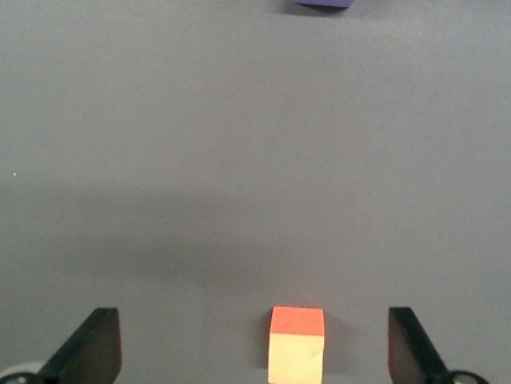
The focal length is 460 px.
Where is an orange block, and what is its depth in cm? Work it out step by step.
Pixel: (297, 331)
Opposite edges: (270, 345), (323, 347)
Size in pixels = √((323 − 270)² + (347 − 345)²) = 53 px
True size ≈ 5.8 cm
Depth = focal length × true size ÷ size in pixels = 460 × 5.8 ÷ 53 = 50.3 cm
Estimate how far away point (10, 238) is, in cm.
56.2
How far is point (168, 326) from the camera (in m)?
0.569
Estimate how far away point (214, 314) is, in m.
0.561
